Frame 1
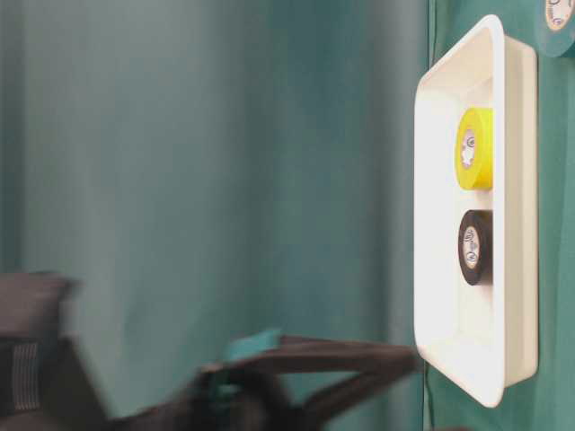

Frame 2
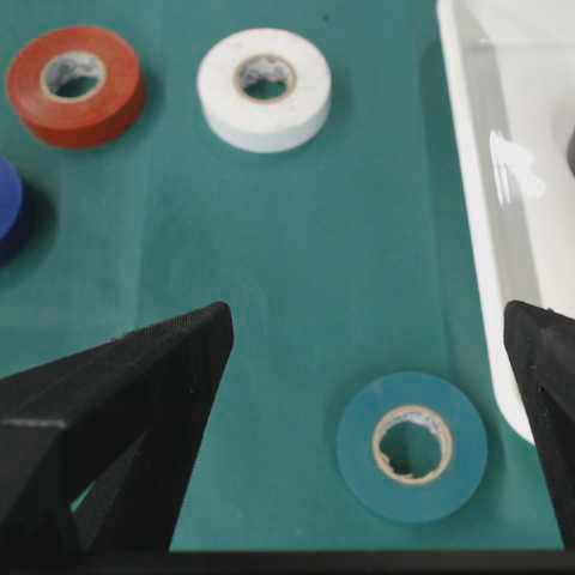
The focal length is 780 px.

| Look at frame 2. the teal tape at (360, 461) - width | 71 mm |
